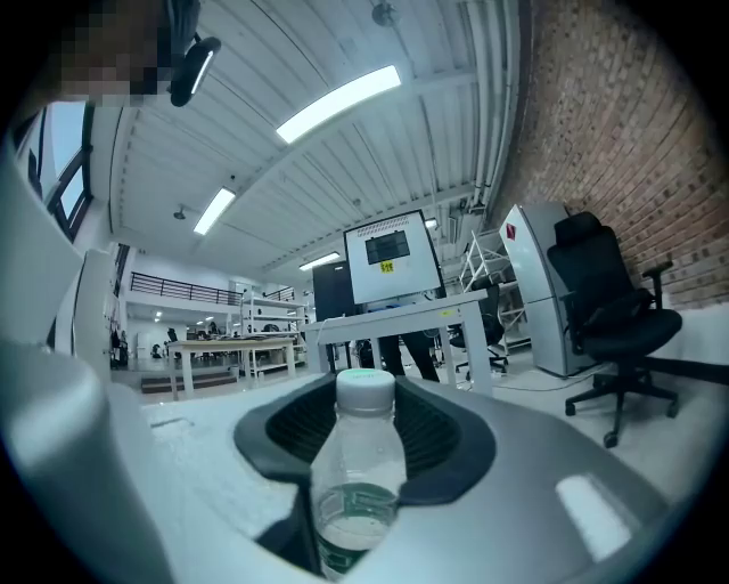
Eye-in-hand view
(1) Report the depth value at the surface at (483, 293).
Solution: Its depth is about 41.0 cm.
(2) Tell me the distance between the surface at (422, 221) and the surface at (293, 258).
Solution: Roughly 385.9 cm in a straight line.
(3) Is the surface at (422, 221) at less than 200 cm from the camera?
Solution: Yes
